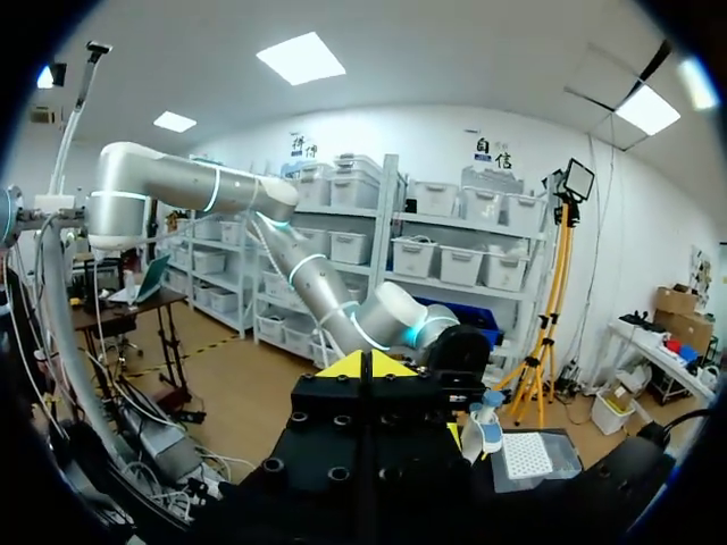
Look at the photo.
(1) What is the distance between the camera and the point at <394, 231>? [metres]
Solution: The estimated depth of the point at <394, 231> from the camera is 1.91 m.
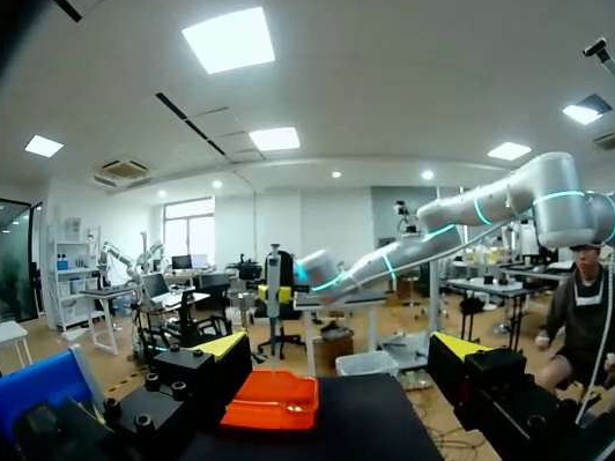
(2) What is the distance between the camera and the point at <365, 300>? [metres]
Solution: The estimated depth of the point at <365, 300> from the camera is 1.76 m.
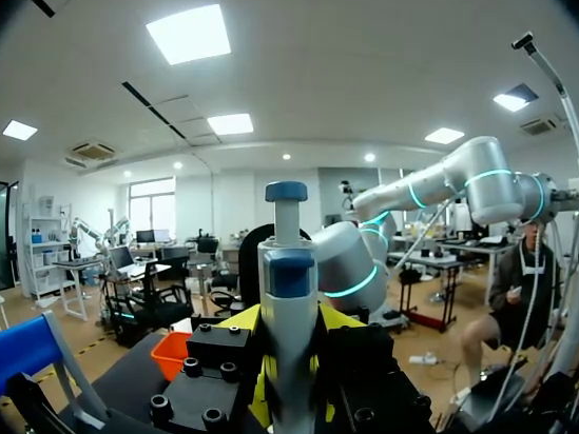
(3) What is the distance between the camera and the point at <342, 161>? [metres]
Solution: The estimated depth of the point at <342, 161> from the camera is 5.08 m.
